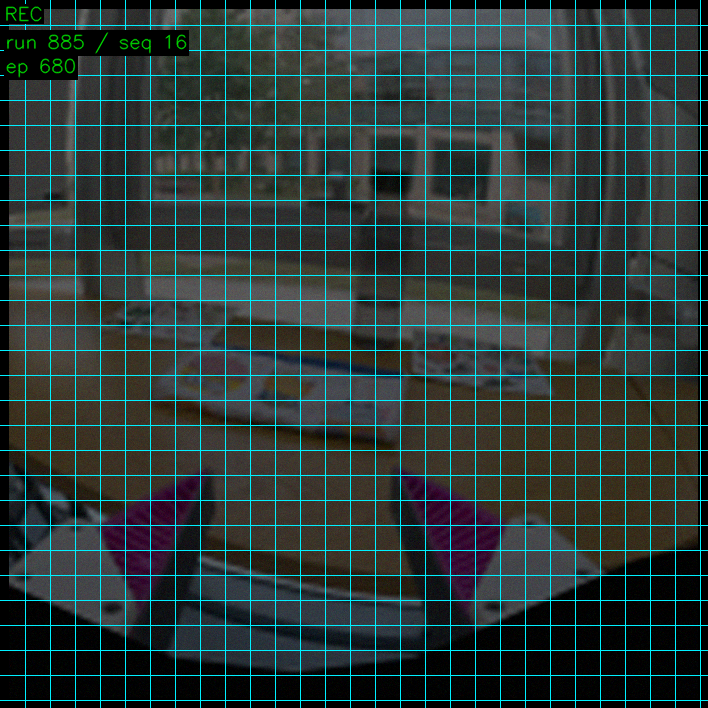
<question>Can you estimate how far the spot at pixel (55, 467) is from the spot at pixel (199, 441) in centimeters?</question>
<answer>about 12.4 cm</answer>
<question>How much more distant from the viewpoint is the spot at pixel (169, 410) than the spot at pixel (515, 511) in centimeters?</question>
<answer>about 6.2 cm</answer>
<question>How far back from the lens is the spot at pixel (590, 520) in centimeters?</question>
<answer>about 23.3 cm</answer>
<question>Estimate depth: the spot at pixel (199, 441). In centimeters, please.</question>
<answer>about 28.3 cm</answer>
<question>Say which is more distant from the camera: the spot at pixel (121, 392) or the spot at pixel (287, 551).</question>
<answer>the spot at pixel (121, 392)</answer>
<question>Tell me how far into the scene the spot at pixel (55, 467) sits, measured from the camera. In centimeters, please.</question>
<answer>about 21.9 cm</answer>
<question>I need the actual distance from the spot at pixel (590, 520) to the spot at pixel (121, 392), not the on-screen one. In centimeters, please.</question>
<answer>about 42.9 cm</answer>
